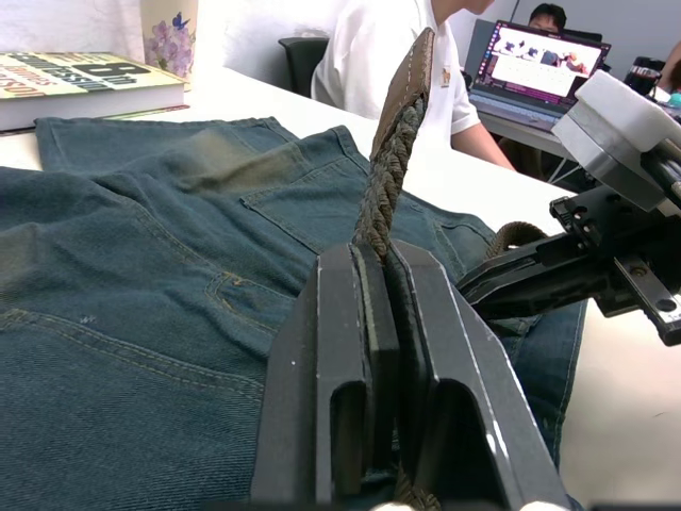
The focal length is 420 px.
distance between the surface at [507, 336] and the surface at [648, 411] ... 11.2 centimeters
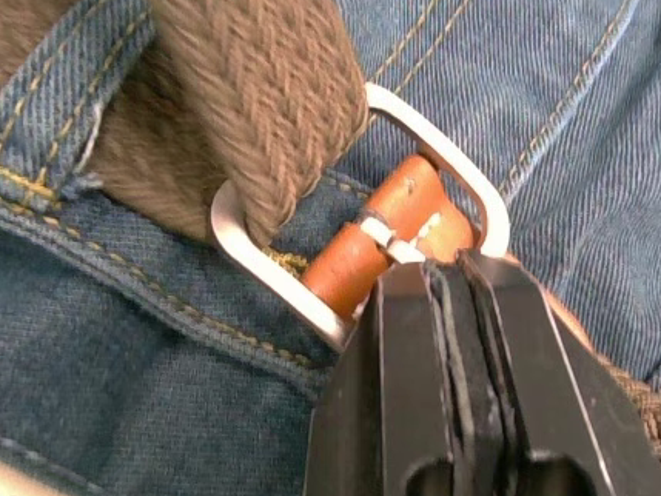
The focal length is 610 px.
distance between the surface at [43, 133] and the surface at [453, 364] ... 7.4 centimeters
